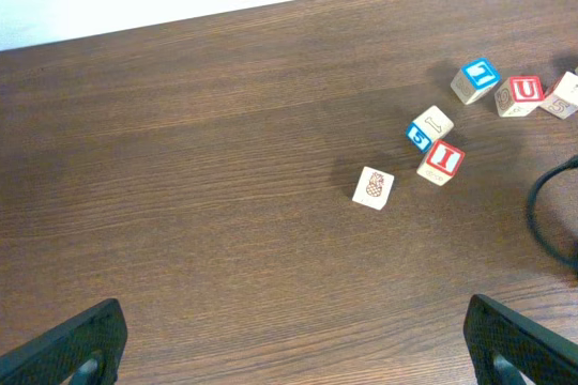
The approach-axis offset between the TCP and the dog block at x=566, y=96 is 291 millimeters.
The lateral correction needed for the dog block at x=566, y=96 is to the right.
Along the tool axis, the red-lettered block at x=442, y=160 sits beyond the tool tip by 248 millimeters.
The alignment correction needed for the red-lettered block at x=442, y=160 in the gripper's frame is 142 millimeters to the right and 49 millimeters down.
